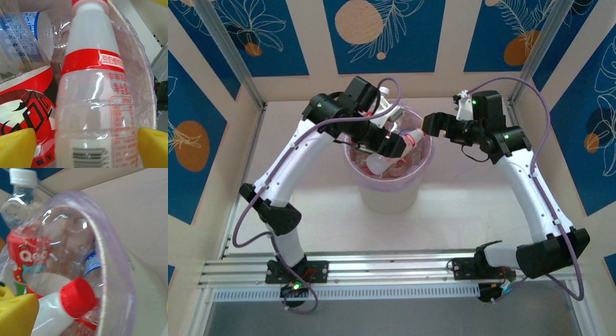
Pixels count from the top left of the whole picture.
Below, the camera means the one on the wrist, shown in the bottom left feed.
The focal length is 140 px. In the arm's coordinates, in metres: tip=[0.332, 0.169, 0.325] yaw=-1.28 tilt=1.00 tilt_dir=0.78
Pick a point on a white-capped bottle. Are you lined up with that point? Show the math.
White-capped bottle: pixel (20, 216)
Going straight down, the gripper lands at: (124, 302)
Offset right in the picture ≈ -0.126 m
Offset up in the picture ≈ 0.111 m
Picture right, in the arm's axes = (cos(yaw), sin(yaw)) = (cos(-1.28), sin(-1.28)) = (0.287, -0.958)
Picture up, in the arm's axes = (-sin(yaw), cos(yaw)) = (0.958, 0.287)
Move = offset right · picture right + offset up · picture up = -0.126 · (0.287, -0.958) + 0.111 · (0.958, 0.287) = (0.070, 0.153) m
New position = tip + move = (0.332, 0.169) + (0.070, 0.153) = (0.402, 0.322) m
Distance to move = √(0.070² + 0.153²) = 0.168 m
Lined up (within 0.02 m)? 0.168 ≥ 0.02, so no
